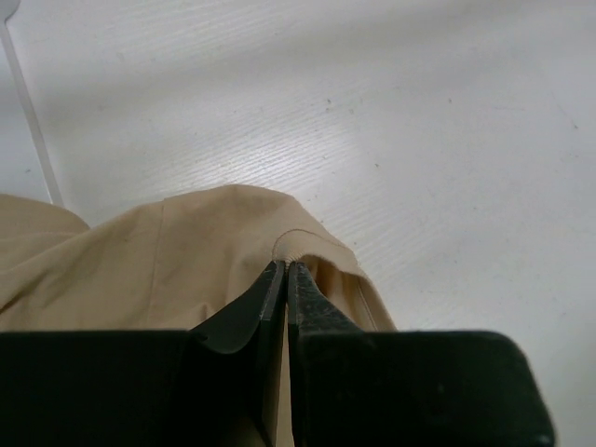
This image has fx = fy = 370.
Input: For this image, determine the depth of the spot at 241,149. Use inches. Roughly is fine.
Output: 10 inches
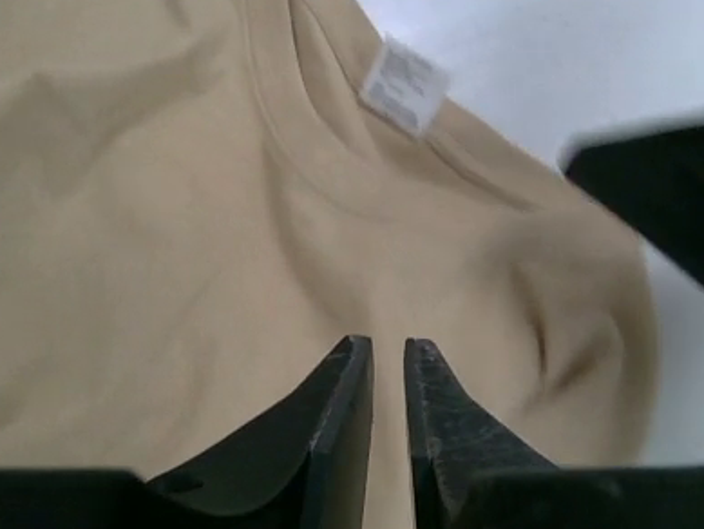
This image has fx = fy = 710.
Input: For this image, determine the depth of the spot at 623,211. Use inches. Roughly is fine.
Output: 8 inches
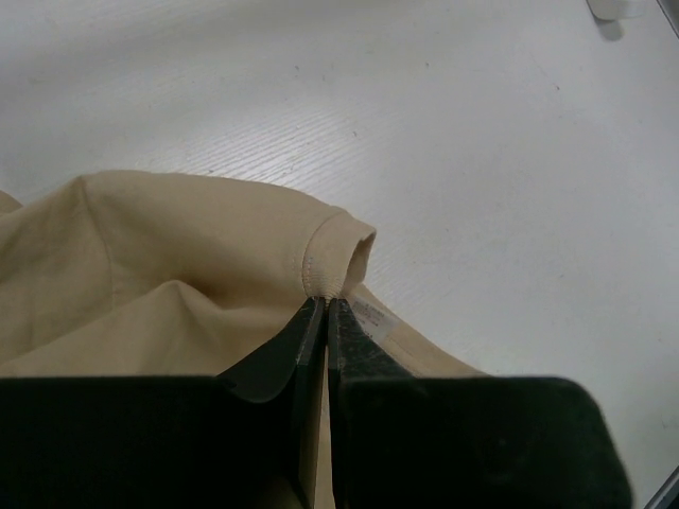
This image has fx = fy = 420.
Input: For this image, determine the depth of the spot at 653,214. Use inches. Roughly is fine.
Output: 14 inches
